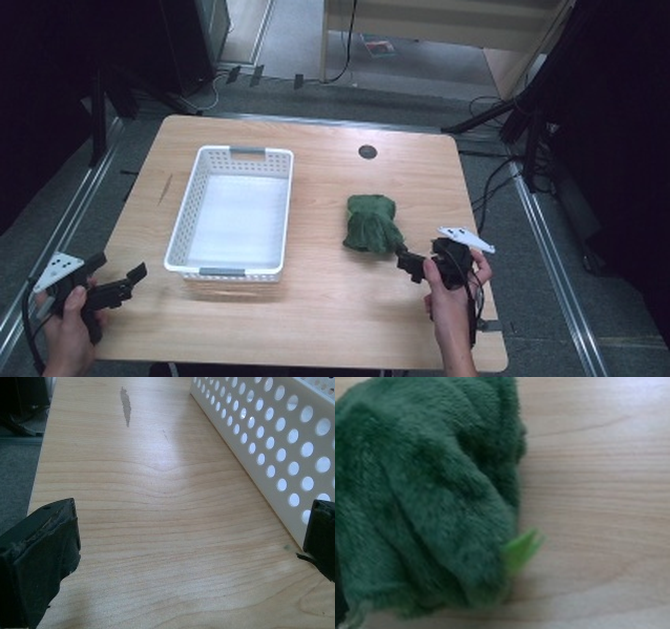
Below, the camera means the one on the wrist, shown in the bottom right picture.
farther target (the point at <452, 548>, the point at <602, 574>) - the point at <602, 574>
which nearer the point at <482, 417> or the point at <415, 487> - the point at <415, 487>
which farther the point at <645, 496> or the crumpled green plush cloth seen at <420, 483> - the point at <645, 496>
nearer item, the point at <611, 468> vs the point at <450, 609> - the point at <450, 609>
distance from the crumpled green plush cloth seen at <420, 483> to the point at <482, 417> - 56 mm
